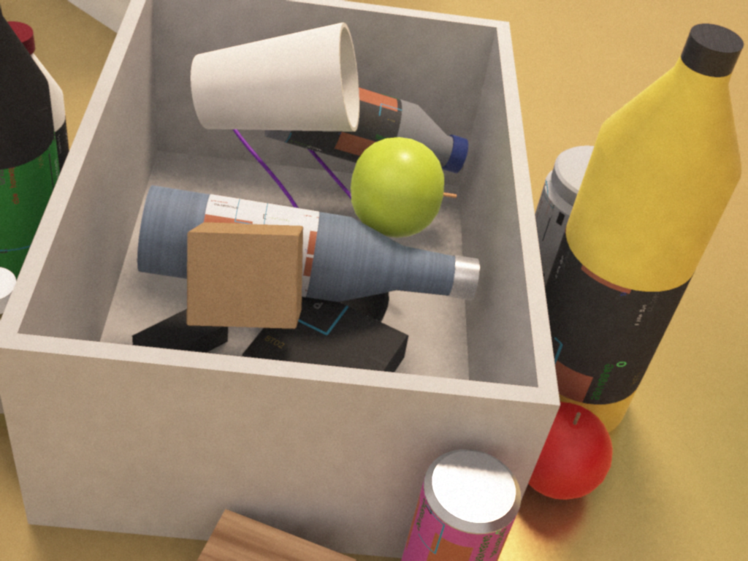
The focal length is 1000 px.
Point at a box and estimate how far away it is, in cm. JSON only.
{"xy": [245, 275], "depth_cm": 60.3}
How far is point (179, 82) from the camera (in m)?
0.86
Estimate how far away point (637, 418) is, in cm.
75.8
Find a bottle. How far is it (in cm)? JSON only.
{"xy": [643, 224], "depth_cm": 59.5}
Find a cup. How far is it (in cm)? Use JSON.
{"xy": [280, 83], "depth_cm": 69.8}
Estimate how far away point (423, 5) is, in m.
1.17
